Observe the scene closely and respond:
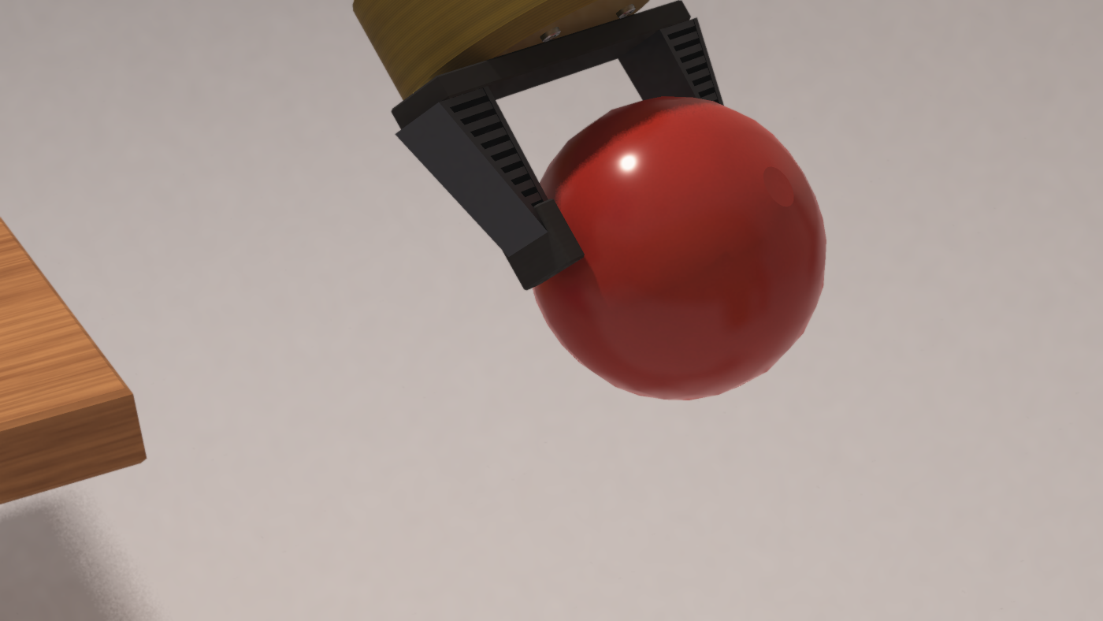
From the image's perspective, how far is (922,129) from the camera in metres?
2.723

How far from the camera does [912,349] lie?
2129mm

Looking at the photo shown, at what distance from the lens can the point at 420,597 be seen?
179.8cm

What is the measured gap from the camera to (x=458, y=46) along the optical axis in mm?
518

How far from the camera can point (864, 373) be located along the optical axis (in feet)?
6.866

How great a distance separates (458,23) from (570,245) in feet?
0.193

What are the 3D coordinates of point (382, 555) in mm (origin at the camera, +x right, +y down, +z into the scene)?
(-144, 208, 1872)

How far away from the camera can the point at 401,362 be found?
7.370 feet

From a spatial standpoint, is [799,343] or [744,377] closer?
[744,377]

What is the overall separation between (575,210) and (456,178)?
1.16 inches

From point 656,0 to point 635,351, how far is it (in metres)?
2.967

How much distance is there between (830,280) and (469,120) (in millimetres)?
1829

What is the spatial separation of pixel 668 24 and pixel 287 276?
1.965 metres

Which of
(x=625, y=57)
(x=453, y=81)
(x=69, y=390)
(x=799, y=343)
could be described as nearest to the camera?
(x=453, y=81)

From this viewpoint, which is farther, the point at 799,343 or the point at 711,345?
the point at 799,343

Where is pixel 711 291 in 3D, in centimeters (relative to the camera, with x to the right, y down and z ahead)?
(3.7, -0.4, 50.8)

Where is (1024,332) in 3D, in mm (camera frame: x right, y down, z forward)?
(460, 21, 2136)

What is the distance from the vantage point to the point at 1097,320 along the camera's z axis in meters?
2.141

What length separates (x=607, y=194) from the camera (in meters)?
0.513

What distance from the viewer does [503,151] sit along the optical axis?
510mm

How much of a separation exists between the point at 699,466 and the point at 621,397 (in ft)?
0.575

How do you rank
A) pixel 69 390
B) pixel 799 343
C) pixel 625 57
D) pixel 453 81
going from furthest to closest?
1. pixel 799 343
2. pixel 69 390
3. pixel 625 57
4. pixel 453 81
